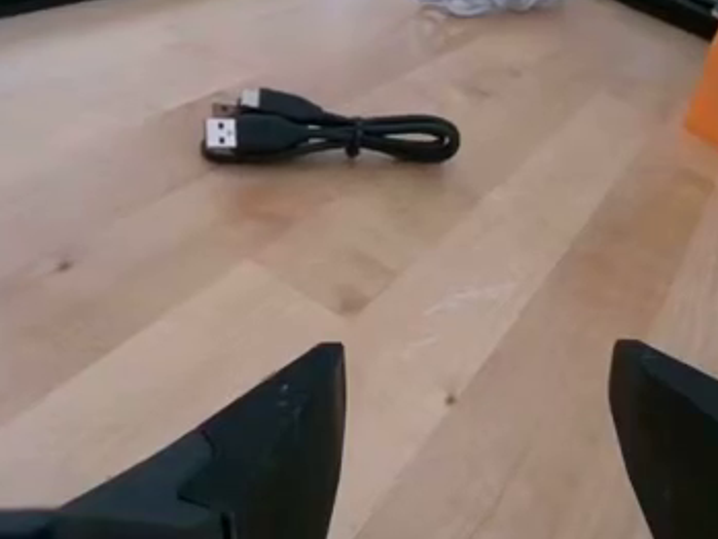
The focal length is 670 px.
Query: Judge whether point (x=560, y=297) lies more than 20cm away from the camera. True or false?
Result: true
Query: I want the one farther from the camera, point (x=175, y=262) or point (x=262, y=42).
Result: Point (x=262, y=42) is further away.
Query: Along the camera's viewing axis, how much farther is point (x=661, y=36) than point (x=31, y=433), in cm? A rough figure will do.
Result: Point (x=661, y=36) is farther by 38cm.
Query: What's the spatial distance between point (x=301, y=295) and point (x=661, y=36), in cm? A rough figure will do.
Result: Around 49cm.
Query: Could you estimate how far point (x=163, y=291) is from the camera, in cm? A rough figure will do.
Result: 24cm from the camera.
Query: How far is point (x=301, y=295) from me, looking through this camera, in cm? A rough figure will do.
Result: I'd estimate 25cm.
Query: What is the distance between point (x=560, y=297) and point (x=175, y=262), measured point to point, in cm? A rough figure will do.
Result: The distance is about 15cm.
